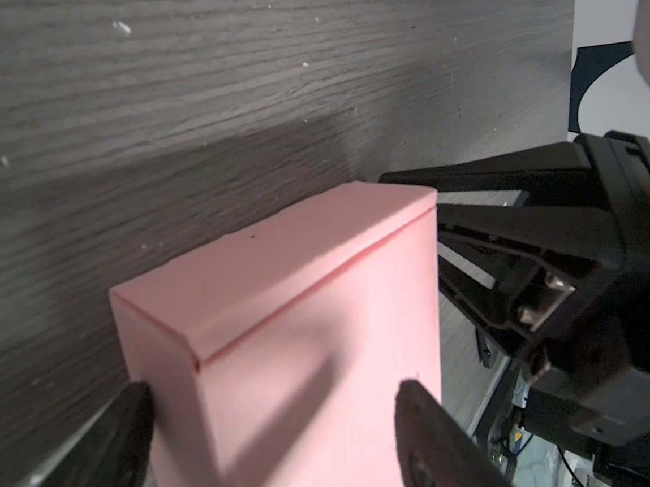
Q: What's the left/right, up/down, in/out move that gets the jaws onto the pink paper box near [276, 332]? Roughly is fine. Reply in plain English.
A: 2 mm right, 22 mm up and 2 mm forward in the gripper frame.
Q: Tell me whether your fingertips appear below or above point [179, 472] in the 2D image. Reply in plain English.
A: In the 2D image, the fingertips are above point [179, 472].
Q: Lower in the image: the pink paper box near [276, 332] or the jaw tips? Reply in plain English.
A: The jaw tips are lower in the image.
